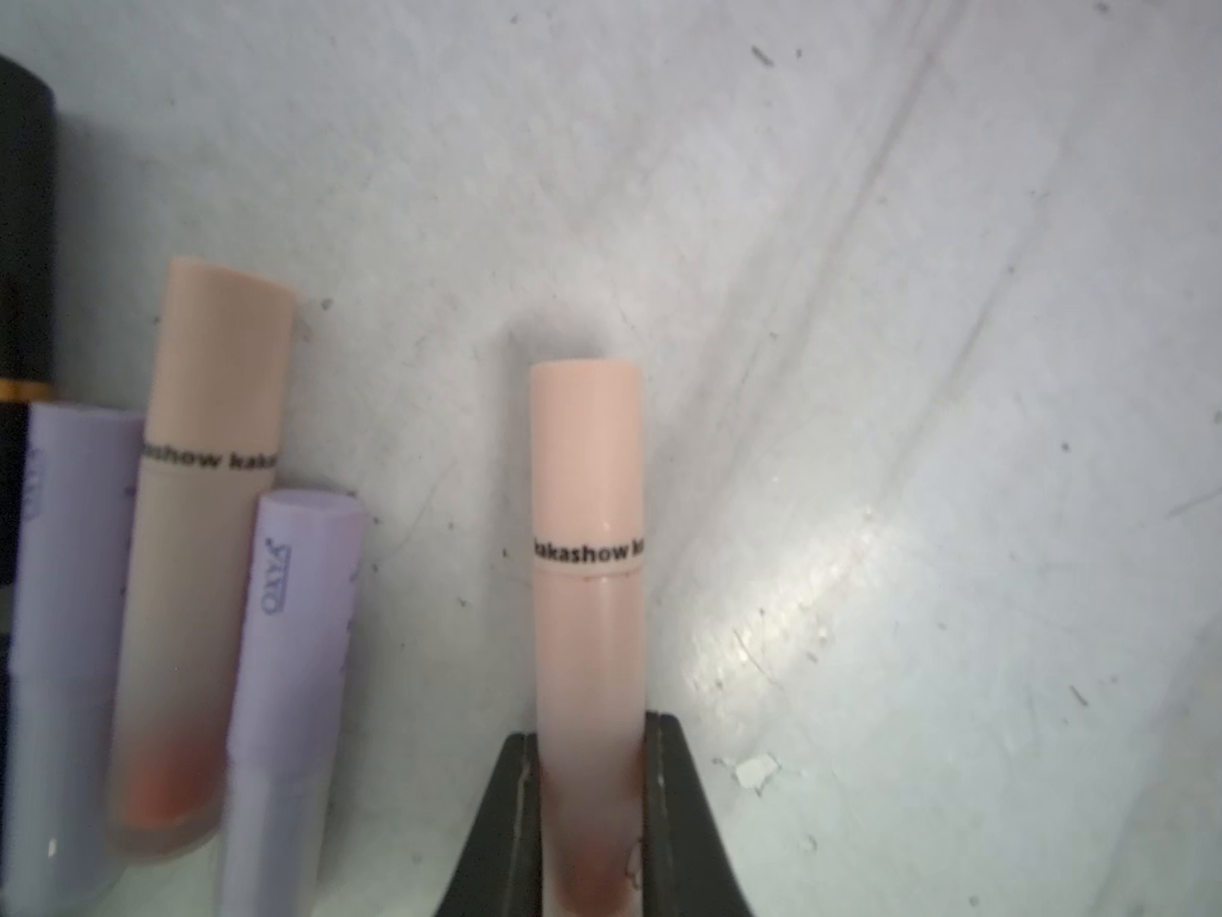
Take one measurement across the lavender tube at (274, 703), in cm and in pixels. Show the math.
Real size ≈ 1.7 cm
Edges: (234, 698), (340, 712)
Size in pixels = √((340 − 234)² + (712 − 698)²) = 107 px
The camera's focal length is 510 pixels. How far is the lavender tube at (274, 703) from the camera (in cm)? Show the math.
Depth = focal length × real size / size in pixels = 510 × 1.7 / 107 = 8.1 cm
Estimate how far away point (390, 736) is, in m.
0.10
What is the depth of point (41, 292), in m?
0.09
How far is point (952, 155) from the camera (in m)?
0.09
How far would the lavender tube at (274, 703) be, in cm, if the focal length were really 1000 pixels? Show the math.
Depth = focal length × real size / size in pixels = 1000 × 1.7 / 107 = 15.9 cm
